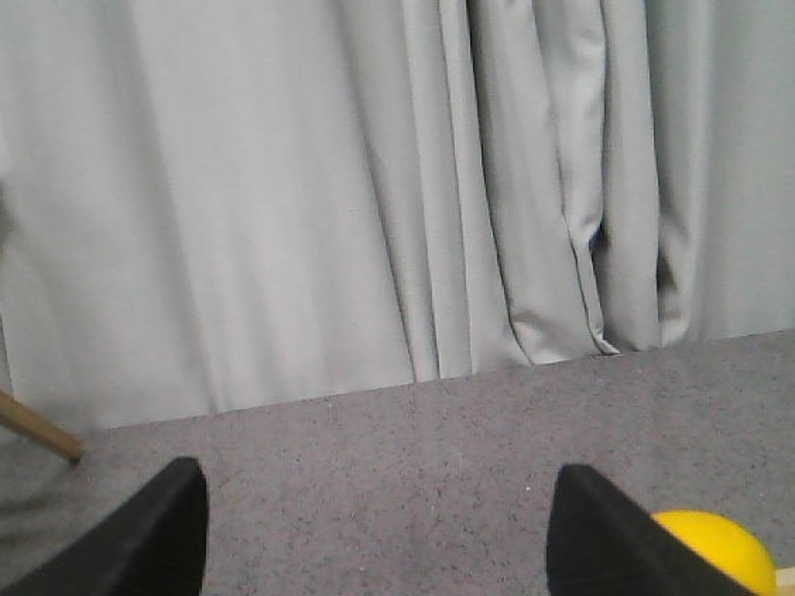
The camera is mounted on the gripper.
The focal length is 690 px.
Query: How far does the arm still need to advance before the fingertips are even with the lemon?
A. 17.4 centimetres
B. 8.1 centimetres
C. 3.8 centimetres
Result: A
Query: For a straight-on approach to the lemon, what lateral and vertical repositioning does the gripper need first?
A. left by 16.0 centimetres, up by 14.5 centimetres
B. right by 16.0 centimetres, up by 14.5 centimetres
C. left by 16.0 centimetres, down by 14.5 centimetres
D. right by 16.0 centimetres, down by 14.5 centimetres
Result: D
